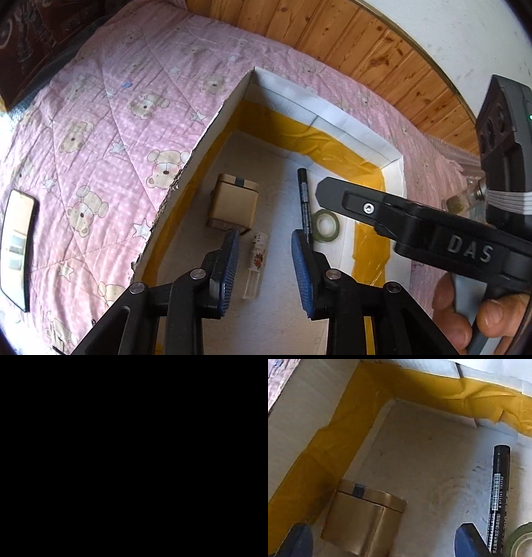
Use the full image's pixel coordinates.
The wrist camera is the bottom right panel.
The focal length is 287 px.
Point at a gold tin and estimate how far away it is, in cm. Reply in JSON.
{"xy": [365, 524], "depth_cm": 20.5}
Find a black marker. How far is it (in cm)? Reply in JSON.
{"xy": [500, 499], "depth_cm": 20.0}
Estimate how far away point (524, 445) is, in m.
0.212
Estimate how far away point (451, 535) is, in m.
0.219
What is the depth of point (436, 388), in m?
0.202
